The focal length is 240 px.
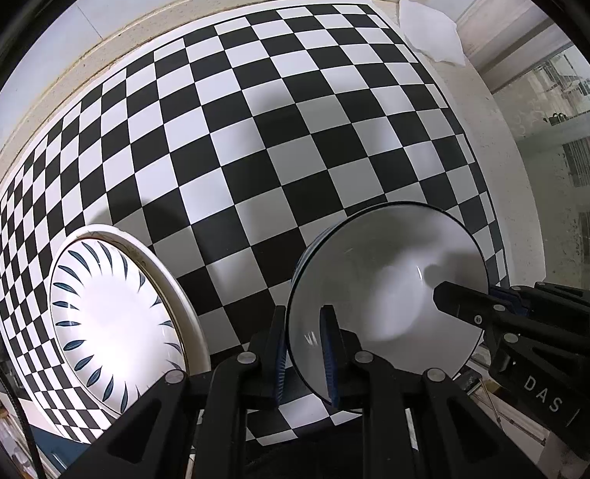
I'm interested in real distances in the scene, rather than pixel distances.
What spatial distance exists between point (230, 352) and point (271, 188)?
0.516ft

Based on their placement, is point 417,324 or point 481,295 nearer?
point 481,295

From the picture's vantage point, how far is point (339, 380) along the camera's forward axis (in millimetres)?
66

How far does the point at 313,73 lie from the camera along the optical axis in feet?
0.68

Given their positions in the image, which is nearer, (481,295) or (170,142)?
(481,295)

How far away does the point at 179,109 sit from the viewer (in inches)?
7.89

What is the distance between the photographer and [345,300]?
154mm

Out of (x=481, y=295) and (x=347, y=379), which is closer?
(x=347, y=379)

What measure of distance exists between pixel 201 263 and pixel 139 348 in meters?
0.11

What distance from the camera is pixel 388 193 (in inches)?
8.27

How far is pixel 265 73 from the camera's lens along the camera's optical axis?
20.4 cm

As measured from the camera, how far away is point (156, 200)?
0.657 ft

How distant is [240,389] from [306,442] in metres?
0.24

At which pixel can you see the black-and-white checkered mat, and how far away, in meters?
(261, 142), 0.205 meters

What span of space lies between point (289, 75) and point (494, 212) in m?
0.29

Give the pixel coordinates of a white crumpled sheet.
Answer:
(428,30)

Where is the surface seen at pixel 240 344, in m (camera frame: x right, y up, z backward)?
(-0.051, -0.098, -0.203)

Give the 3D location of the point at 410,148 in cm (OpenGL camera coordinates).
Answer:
(11.9, 9.6, -21.2)

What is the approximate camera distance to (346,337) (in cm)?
8.8
